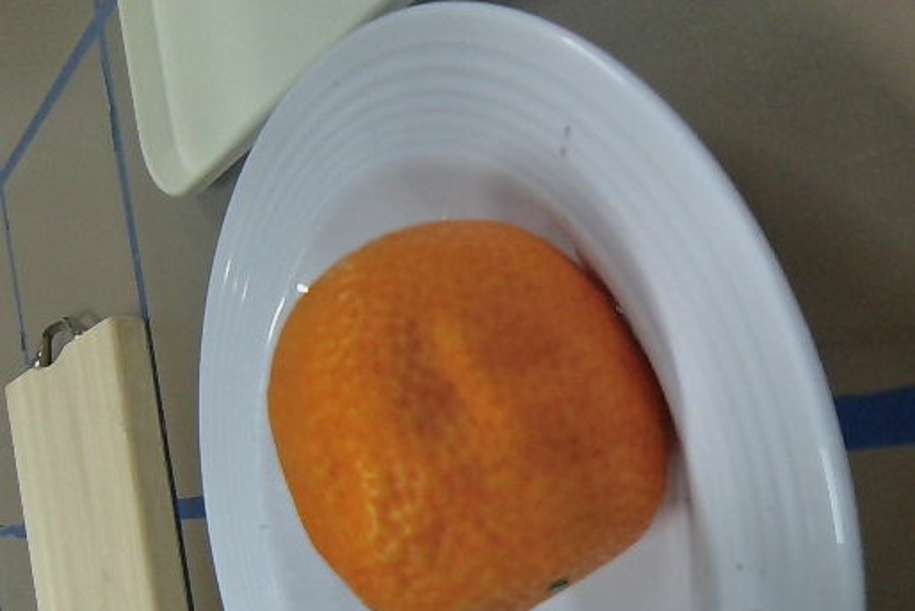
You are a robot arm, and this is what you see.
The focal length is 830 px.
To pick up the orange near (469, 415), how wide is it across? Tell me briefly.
It's about 2.6 in across.
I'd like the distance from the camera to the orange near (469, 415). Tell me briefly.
About 5.0 in from the camera.
